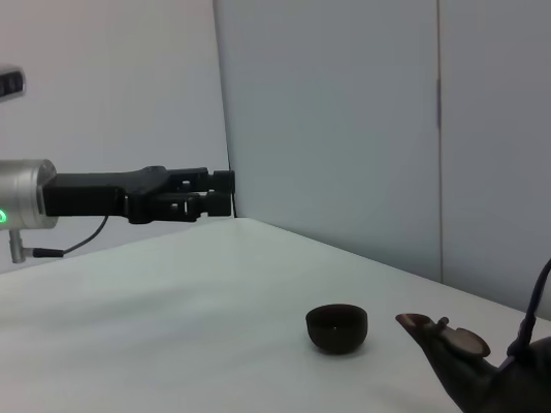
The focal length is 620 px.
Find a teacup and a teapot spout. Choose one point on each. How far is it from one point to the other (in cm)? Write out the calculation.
Teacup: at (336, 327), depth ≈ 50.9 cm
Teapot spout: at (441, 343), depth ≈ 34.0 cm
Gap in the image plane ≈ 3.0 cm
Depth gap = 50.9 − 34.0 = 16.9 cm
Straight-line distance = √(gap in the image plane² + depth gap²) = √(3.0² + 16.9²) = 17.2 cm
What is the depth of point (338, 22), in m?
0.699
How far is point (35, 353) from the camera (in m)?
0.584
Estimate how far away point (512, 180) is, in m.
0.563
